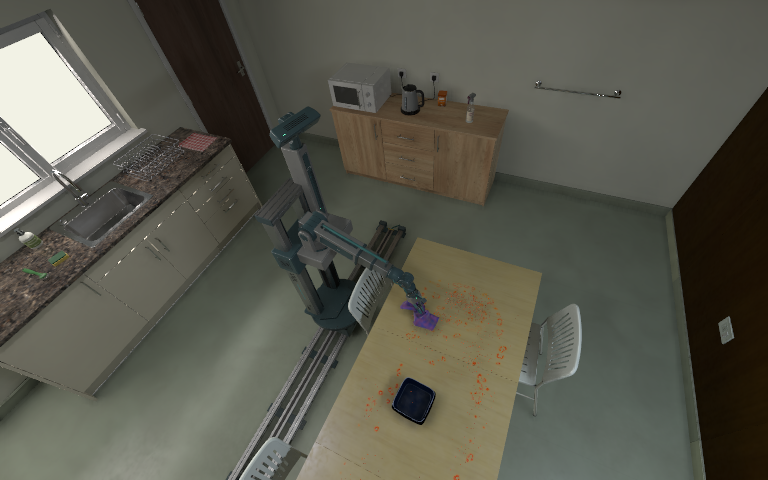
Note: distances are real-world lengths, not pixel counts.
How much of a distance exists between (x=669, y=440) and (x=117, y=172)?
4.38 metres

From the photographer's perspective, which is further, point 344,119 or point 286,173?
point 286,173

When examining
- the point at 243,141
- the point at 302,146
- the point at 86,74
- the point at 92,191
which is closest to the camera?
the point at 302,146

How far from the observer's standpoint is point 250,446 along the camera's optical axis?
2296 millimetres

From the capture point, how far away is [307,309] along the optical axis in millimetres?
2611

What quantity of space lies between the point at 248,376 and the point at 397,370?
140.7 cm

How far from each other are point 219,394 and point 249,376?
0.23 m

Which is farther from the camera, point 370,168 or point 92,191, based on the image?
point 370,168

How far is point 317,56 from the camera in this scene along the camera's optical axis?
138.91 inches

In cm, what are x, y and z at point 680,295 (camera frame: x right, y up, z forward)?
(223.4, -41.8, 263.1)

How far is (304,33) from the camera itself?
3.40 m

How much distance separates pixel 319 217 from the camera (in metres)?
1.94

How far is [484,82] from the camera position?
3014mm

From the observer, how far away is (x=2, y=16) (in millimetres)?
2062

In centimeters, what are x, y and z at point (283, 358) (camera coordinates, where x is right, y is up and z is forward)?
(-77.5, -91.4, 269.4)

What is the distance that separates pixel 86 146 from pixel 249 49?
1884 millimetres

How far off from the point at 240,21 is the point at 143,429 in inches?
146.18

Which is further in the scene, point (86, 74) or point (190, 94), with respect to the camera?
point (190, 94)

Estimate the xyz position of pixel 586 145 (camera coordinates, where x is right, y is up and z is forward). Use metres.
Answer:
(1.766, 0.824, 3.045)

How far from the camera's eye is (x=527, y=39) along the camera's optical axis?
103.86 inches

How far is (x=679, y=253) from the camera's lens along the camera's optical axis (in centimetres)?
282.1

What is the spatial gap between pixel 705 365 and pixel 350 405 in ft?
7.27

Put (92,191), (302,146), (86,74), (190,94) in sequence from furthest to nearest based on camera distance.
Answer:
(190,94) → (92,191) → (86,74) → (302,146)
